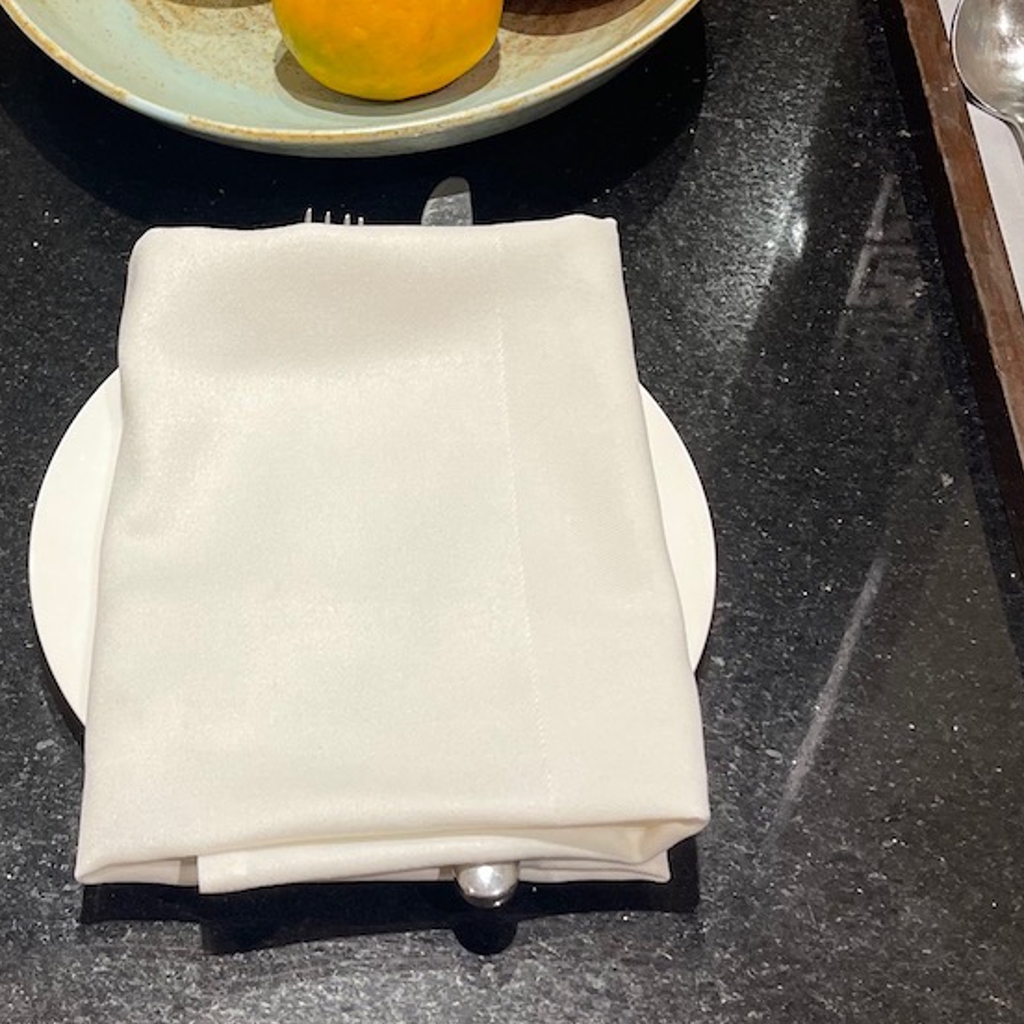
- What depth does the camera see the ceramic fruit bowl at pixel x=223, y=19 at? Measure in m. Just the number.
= 0.755
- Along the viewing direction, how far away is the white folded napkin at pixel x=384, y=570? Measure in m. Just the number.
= 0.620
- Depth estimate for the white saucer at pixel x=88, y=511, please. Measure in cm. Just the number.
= 64.8
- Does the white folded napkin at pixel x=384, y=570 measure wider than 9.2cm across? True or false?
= True
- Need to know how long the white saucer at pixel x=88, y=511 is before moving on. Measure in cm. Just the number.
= 18.8
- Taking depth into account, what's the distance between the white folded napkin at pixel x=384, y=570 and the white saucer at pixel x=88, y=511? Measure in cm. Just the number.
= 8.8
